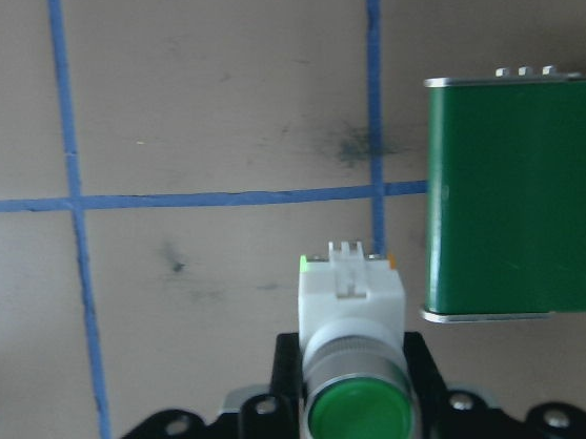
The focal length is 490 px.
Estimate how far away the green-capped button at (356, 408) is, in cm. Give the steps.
True span ≈ 2.5 cm
Opposite edges: (312, 408), (410, 408)
Span in the image = 410 - 312 = 98 px
Depth = focal length × true span / span in the image = 490 × 2.5 / 98 = 12.5 cm
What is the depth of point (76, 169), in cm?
38.8
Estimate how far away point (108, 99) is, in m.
0.38
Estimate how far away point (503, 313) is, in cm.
32.1
